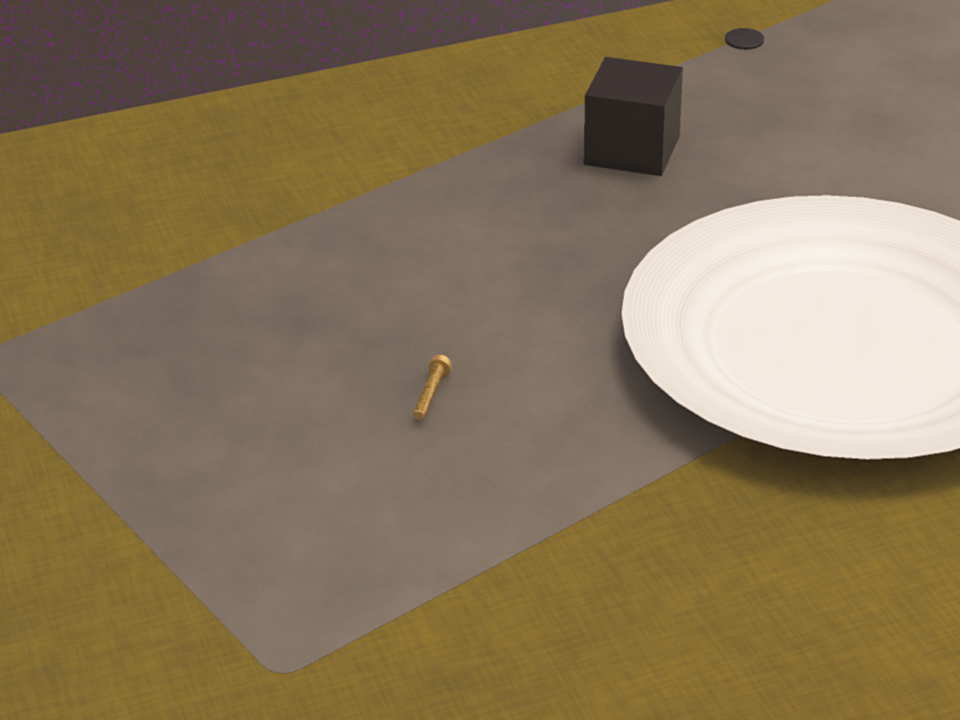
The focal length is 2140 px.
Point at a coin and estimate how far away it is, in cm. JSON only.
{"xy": [744, 38], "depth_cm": 113.1}
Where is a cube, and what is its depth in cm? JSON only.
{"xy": [632, 116], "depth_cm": 101.2}
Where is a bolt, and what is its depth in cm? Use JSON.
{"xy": [437, 372], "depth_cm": 89.5}
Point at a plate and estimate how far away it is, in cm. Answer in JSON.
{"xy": [808, 324], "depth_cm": 92.3}
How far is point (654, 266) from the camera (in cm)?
93.7
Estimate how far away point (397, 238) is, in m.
0.99
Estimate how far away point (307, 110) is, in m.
1.08
